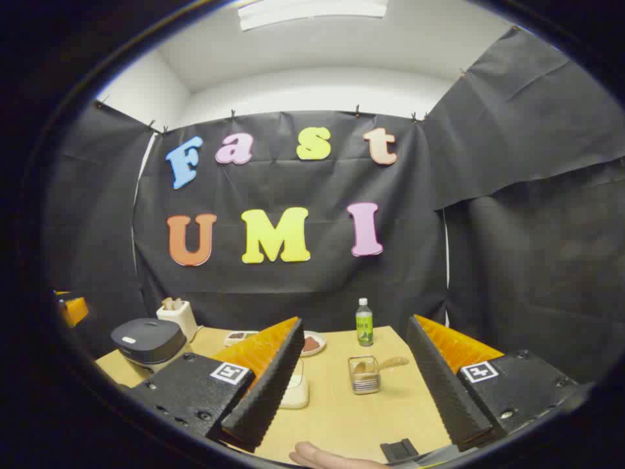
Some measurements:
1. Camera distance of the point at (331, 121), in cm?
I'd say 112.1cm.
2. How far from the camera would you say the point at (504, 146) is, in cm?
About 43.6cm.
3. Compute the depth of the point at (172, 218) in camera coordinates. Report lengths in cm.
About 100.7cm.
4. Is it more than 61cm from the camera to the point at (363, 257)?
Yes.
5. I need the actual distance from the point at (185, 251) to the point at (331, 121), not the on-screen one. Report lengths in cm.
Somewhere around 119.9cm.
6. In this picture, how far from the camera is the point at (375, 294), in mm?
Roughly 1006mm.
